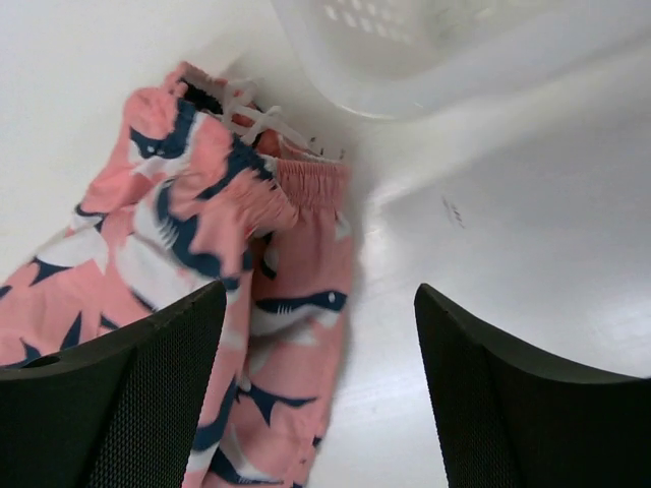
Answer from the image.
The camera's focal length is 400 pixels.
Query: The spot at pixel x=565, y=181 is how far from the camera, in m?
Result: About 0.211 m from the camera.
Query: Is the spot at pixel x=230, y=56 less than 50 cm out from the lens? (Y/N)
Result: Y
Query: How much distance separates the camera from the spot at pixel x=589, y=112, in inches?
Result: It's 7.9 in away.
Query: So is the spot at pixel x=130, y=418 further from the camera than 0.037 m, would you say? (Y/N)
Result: Y
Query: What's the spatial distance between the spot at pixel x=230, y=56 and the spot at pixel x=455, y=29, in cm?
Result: Roughly 14.5 cm in a straight line.
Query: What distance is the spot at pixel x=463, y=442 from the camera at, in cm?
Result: 9.4 cm or so.
